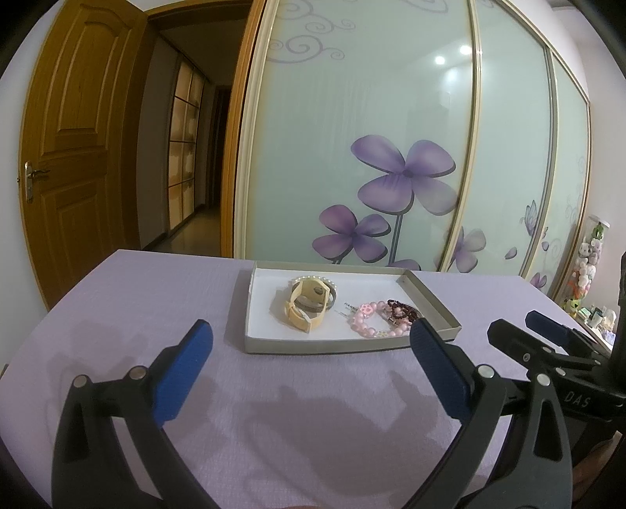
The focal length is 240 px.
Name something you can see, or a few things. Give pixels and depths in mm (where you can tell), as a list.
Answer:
- grey metal bangle (329, 305)
- lilac tablecloth (137, 305): 275 mm

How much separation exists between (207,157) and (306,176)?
3.05 metres

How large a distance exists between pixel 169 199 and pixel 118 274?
2.38 metres

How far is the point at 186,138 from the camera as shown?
8.022ft

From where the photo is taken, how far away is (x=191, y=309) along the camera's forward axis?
29.8cm

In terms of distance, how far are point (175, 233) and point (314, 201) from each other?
7.873 ft

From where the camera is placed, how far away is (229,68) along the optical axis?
2477 mm

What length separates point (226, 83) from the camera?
2.70m

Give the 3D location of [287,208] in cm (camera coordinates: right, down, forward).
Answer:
(-8.1, -15.2, 76.4)

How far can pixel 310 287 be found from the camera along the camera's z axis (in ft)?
1.13

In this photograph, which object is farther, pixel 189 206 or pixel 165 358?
pixel 189 206

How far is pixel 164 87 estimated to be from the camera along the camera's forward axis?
1.51 meters

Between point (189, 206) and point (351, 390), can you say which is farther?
point (189, 206)

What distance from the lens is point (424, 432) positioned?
0.17m

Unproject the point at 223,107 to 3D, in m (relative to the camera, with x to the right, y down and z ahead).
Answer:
(-1.345, -2.228, 2.948)

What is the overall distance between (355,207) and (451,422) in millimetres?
700

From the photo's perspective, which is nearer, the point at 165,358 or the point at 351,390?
the point at 165,358

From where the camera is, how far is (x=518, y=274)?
1099 millimetres
